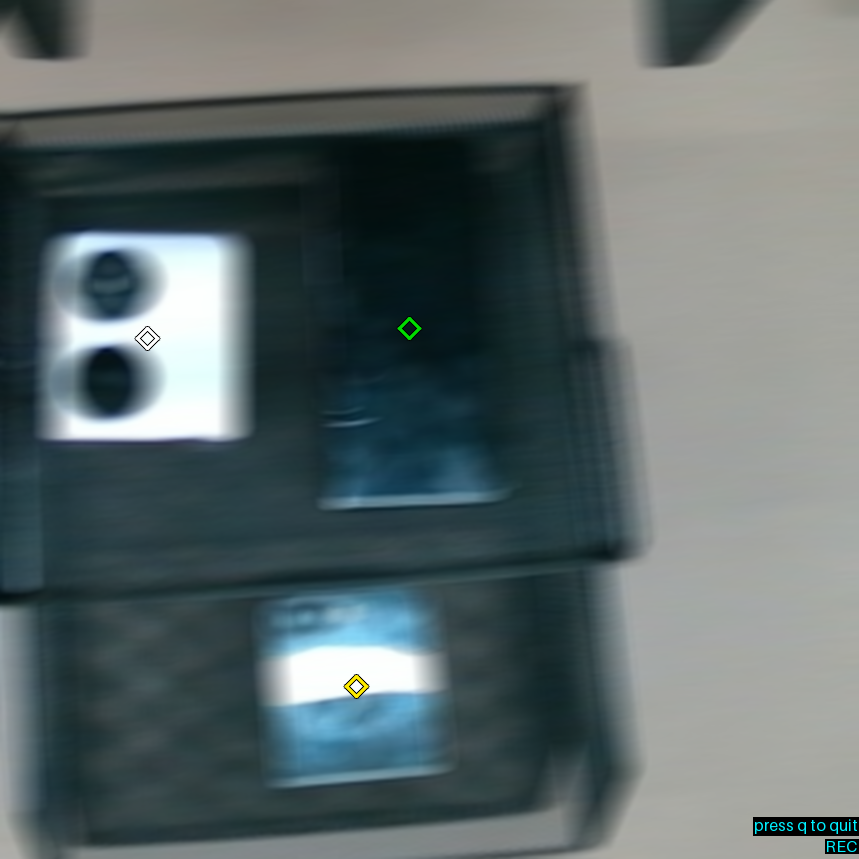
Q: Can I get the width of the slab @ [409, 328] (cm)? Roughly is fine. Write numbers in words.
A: seven centimetres
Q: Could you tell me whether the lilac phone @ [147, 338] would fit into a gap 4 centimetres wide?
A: no
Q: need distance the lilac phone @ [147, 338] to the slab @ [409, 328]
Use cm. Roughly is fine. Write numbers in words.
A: eleven centimetres
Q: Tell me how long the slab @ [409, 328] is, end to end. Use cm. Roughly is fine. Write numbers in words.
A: sixteen centimetres
